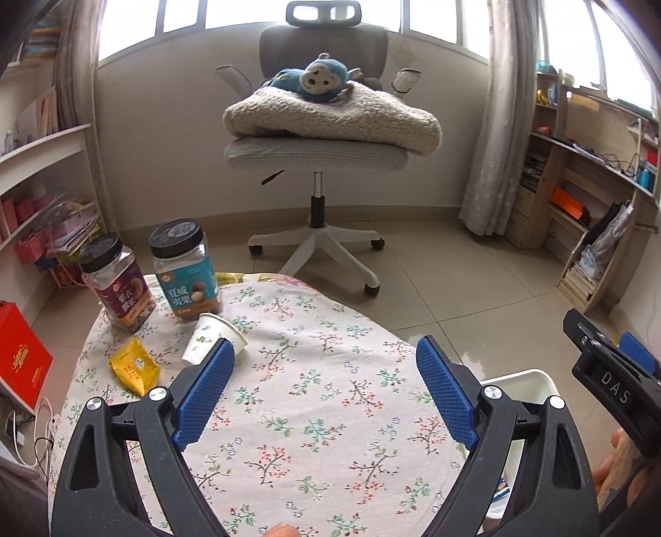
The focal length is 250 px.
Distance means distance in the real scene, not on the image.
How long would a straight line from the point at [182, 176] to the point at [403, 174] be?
roughly 1166 mm
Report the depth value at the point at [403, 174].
roughly 1284 mm
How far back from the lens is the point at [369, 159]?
roughly 559 mm
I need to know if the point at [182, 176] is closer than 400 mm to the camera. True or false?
false
